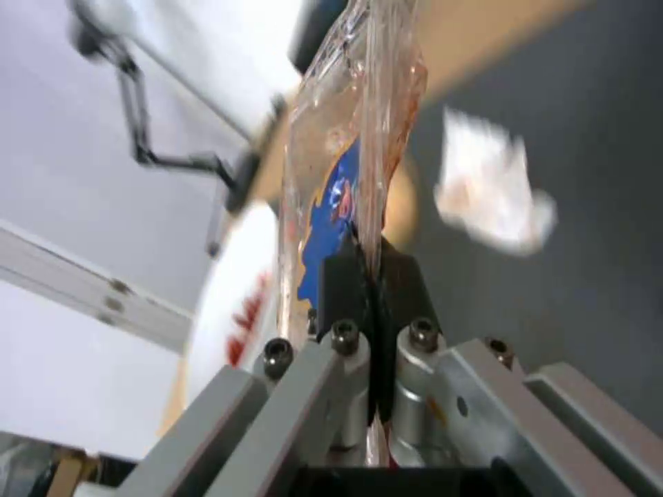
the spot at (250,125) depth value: 40.7 inches
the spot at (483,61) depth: 15.2 inches
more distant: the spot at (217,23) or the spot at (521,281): The spot at (217,23)
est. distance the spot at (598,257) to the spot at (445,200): 5.3 inches
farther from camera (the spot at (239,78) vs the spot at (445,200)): The spot at (239,78)
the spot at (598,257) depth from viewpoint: 9.3 inches
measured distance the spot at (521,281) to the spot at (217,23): 31.2 inches
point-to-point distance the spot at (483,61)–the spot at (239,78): 27.2 inches
